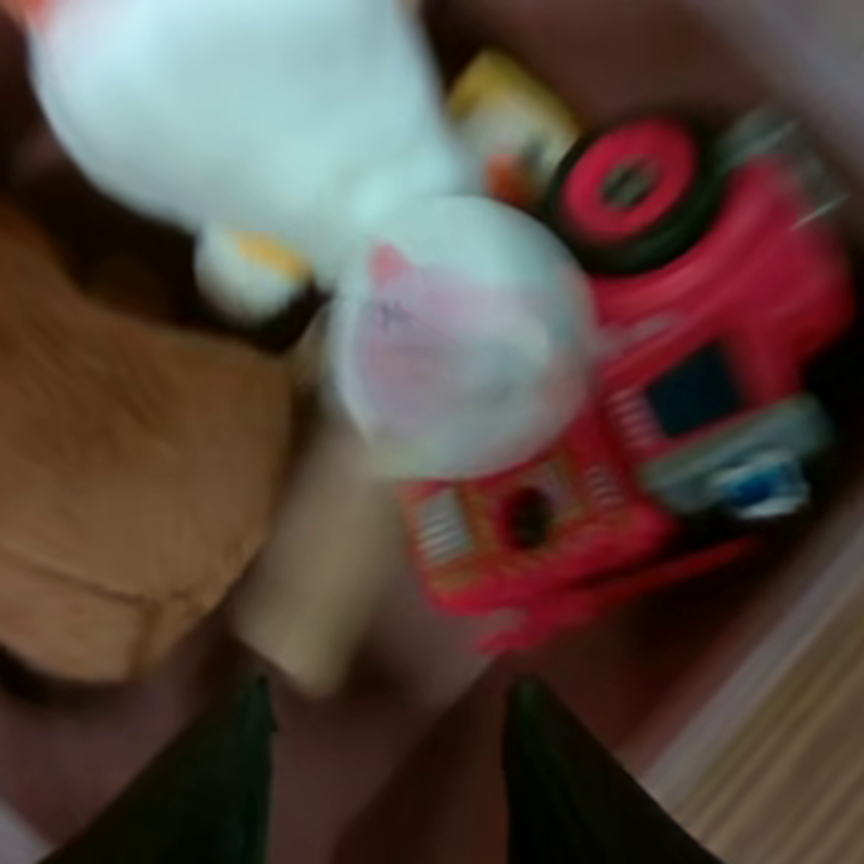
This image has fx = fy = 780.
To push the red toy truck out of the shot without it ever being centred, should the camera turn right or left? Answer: left
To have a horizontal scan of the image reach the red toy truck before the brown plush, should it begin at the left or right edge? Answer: right
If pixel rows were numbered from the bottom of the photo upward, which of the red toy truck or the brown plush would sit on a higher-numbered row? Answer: the red toy truck
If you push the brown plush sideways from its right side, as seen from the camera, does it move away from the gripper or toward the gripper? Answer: away from the gripper
